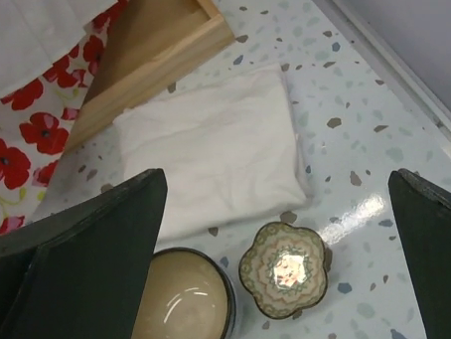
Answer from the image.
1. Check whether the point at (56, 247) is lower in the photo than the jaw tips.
Yes.
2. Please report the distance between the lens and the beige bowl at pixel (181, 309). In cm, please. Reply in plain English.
Looks like 42.3cm.
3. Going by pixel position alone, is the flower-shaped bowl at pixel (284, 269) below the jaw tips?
Yes.
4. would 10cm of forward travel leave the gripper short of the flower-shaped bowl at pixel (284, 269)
no
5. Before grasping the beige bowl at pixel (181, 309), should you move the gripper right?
no
